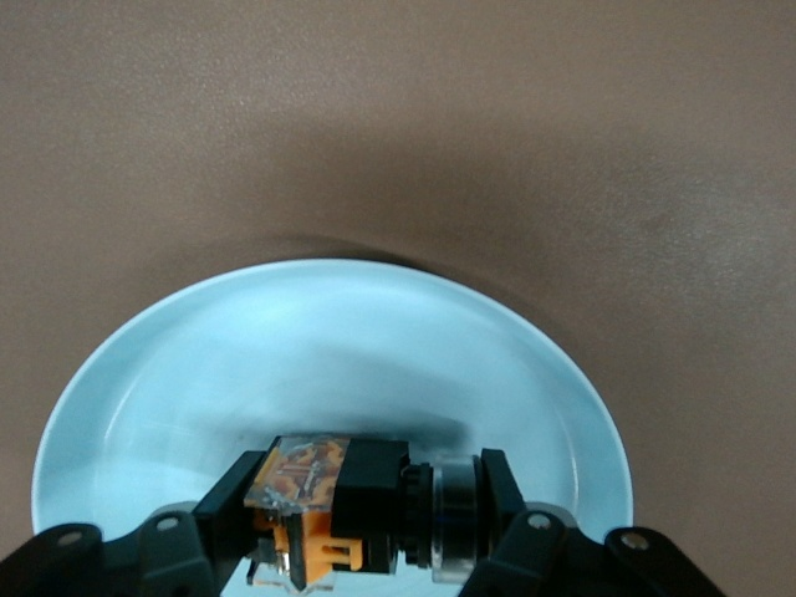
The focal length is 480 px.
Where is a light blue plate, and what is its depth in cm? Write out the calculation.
Location: (258, 353)
Edge pixels: (60, 398), (600, 400)
Size in pixels = sqrt((600 - 60)**2 + (400 - 398)**2) = 540 px
Actual size ~ 15.5 cm
Depth = focal length * actual size / size in pixels = 480 * 15.5 / 540 = 13.8 cm
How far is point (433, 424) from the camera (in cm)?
16.0
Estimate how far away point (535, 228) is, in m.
0.146
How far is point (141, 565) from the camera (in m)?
0.101
